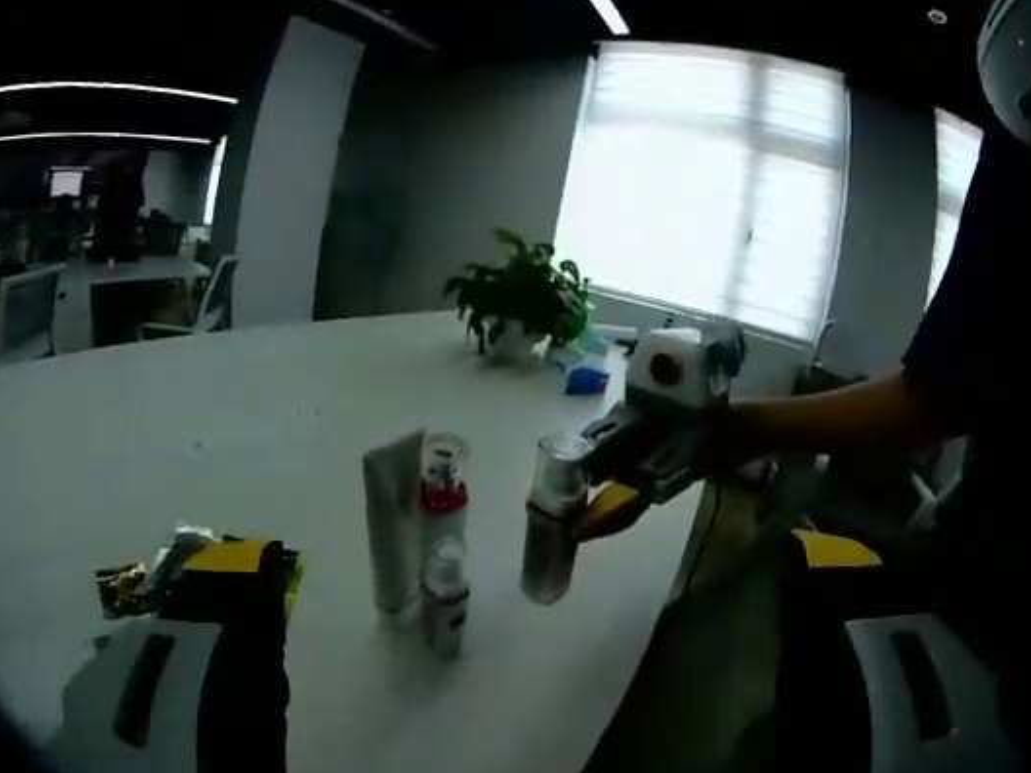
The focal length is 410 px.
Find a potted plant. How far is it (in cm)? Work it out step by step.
Location: (522, 299)
Opposite edges: (479, 263), (566, 344)
Span in pixels = sqrt((566 - 479)^2 + (344 - 263)^2) = 119 px
Physical span: about 33.6 cm
Depth = focal length * physical span / span in pixels = 410 * 33.6 / 119 = 115.8 cm
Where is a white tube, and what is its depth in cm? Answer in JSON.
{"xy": [393, 522], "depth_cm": 25.3}
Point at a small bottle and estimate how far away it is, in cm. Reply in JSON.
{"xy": [446, 592], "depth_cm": 24.7}
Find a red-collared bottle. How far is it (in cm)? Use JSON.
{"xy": [446, 479], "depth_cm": 29.8}
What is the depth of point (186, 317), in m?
1.785
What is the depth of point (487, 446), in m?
0.657
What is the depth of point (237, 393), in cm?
61.5
